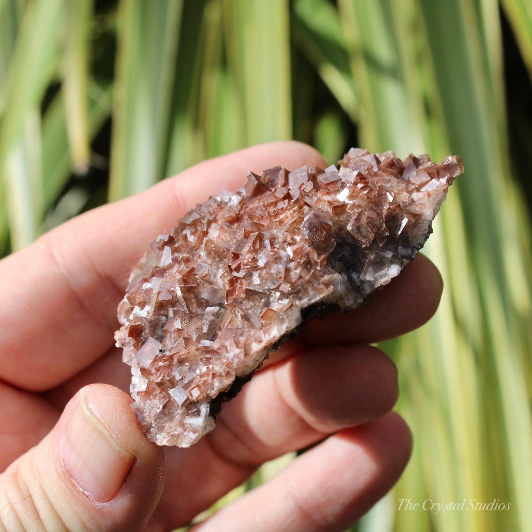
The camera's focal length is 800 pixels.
The distance from the camera to the mineral specimen is 15 cm.
The object referred to as the mineral specimen is roughly 8 cm long.
